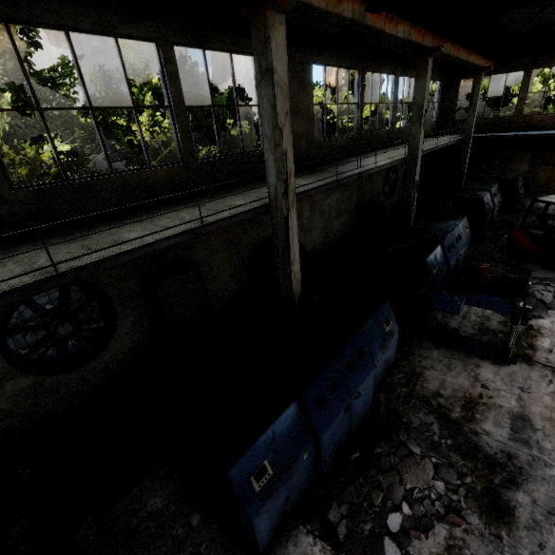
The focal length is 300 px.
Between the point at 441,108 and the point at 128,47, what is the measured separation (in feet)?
69.1

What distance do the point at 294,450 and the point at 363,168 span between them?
9.61 meters

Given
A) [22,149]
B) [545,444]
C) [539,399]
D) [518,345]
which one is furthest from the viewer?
[22,149]

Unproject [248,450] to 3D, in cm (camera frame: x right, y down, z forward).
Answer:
(-39, 239, 417)

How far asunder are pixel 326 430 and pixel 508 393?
15.0 ft

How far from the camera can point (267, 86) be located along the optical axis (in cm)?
612

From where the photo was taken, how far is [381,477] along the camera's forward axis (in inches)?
198

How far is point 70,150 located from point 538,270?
1897 centimetres

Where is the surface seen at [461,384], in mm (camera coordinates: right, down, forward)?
(4313, 2506, 6933)

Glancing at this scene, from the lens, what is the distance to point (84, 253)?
5148mm

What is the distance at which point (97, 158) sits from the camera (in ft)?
206

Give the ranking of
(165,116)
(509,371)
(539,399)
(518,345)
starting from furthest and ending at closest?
(165,116) > (518,345) > (509,371) > (539,399)

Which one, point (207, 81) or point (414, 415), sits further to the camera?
point (207, 81)

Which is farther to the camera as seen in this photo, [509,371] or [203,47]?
[203,47]

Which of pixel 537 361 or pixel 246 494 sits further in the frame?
pixel 537 361

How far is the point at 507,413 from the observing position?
614 centimetres

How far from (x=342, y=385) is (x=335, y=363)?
1.41 feet

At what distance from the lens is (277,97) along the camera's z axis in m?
6.16

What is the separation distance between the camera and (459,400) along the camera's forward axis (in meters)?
6.55

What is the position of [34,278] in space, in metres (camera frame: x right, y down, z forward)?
(-3.36, 0.03, 4.33)

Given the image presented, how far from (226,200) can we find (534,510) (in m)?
8.47

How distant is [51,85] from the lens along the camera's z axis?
1034 cm

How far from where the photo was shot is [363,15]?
7.69 meters
